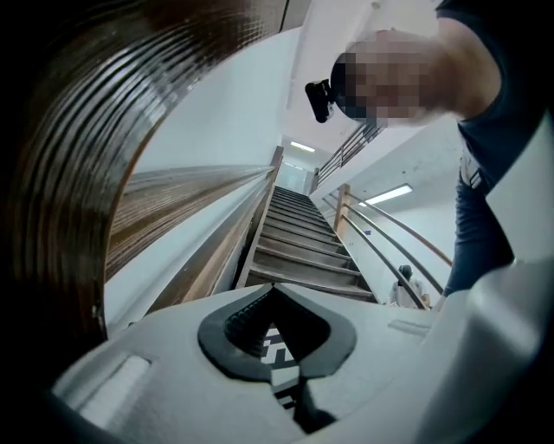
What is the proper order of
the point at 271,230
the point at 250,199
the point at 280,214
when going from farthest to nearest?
the point at 280,214 → the point at 271,230 → the point at 250,199

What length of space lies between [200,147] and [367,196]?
11.164 feet

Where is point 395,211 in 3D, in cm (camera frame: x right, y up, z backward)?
(248.0, 20.8, -218.2)

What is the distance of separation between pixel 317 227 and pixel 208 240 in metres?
1.993

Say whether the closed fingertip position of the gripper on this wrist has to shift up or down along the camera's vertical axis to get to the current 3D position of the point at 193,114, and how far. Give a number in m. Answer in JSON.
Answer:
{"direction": "up", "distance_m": 0.234}

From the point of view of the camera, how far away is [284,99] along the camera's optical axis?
106.7 centimetres

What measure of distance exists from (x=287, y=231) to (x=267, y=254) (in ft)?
1.921

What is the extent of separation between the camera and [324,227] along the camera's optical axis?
222.0 centimetres

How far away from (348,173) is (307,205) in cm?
123.6

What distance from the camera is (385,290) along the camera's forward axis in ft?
6.064

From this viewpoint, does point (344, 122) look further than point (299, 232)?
Yes

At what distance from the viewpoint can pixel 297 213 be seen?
7.907 feet

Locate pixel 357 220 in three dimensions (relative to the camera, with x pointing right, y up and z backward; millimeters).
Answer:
(2221, 11, -3241)

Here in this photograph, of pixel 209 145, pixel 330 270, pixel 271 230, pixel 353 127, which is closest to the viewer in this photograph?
pixel 209 145

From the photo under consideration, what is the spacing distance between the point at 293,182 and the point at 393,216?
466.0 cm

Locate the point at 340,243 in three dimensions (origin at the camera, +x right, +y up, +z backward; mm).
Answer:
(938, -325, -1792)

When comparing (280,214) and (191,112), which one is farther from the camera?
(280,214)

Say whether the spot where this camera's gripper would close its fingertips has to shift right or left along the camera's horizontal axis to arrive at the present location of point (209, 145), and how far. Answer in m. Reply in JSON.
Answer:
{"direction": "left", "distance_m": 0.162}

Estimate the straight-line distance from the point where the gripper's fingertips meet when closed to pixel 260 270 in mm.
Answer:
884

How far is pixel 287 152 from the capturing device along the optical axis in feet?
19.491

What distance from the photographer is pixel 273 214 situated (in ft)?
6.658

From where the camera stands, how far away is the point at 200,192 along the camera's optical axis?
16.0cm

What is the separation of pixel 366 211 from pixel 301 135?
369.0 centimetres

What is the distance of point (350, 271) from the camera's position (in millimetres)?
1220

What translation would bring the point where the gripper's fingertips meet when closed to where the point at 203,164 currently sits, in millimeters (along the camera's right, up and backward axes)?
(-174, 183, -152)

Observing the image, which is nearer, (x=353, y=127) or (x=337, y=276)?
(x=337, y=276)

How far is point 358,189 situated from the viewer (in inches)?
98.98
